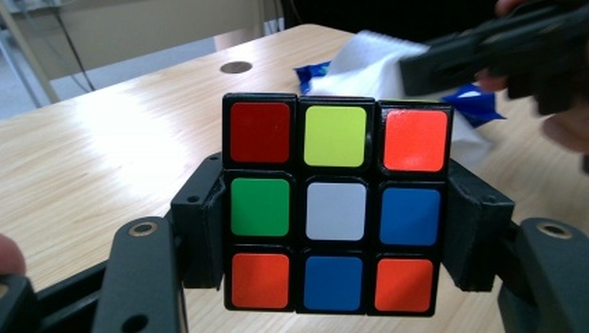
I want to know how far pixel (518, 133) is from the camera. (in centimeters) Return JSON.
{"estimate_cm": 30.5}

Could you tell me how far apart pixel (150, 257) and pixel (161, 46) really are in centimeters? Return JSON.
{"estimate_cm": 169.2}

Depth reading at pixel (489, 108) in centimeters? Return JSON.
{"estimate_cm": 29.0}

Does pixel (161, 46) or pixel (72, 196) sit farther from the camera? Return JSON.
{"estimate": "pixel (161, 46)"}

Pixel (264, 21) and pixel (367, 113): which one is nearer to the camera? Return JSON.
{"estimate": "pixel (367, 113)"}

What's the depth of pixel (150, 257) in this frame in centimeters? Return JSON.
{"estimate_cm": 6.0}

Please estimate how far pixel (518, 133) lies from pixel (367, 113). (in centimeters) Return JSON.
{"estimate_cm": 31.0}

